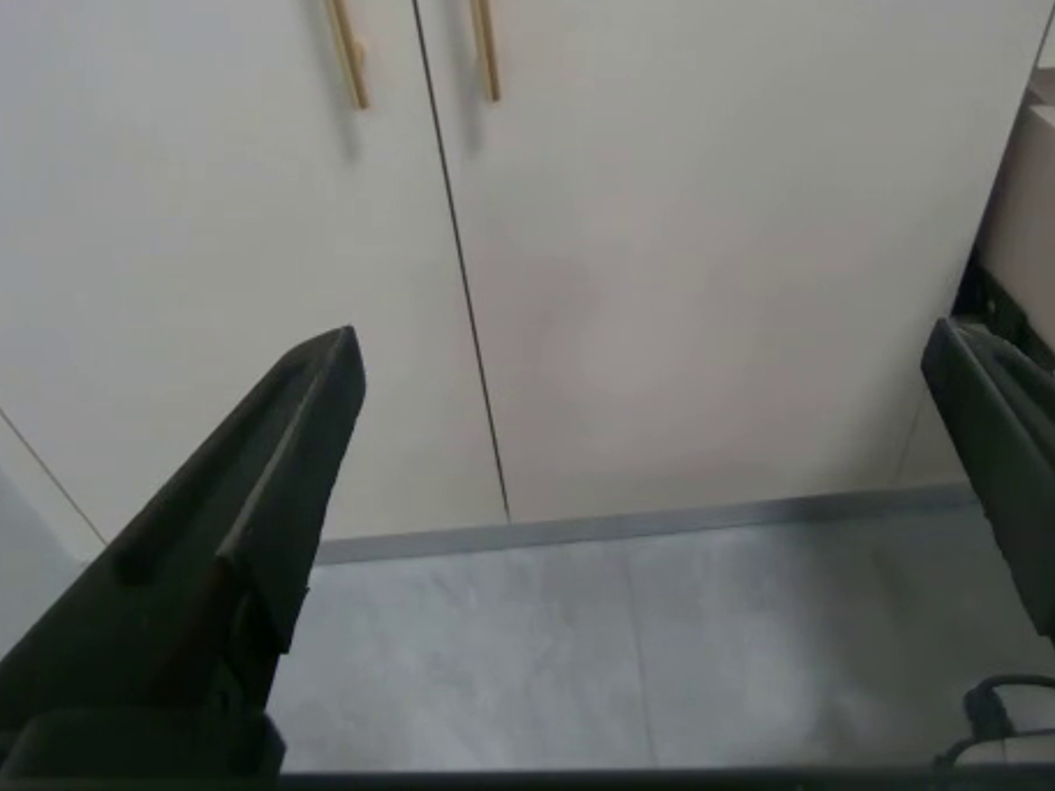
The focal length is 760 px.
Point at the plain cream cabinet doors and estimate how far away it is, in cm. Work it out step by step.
Location: (734, 234)
Edges: (463, 239), (970, 239)
Apparent size = 970 − 463 = 507 px
True size ≈ 39.0 cm
Distance = focal length × true size ÷ apparent size = 760 × 39.0 ÷ 507 = 58.5 cm
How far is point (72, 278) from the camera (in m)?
0.532
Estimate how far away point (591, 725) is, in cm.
71.7
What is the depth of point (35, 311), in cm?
54.6
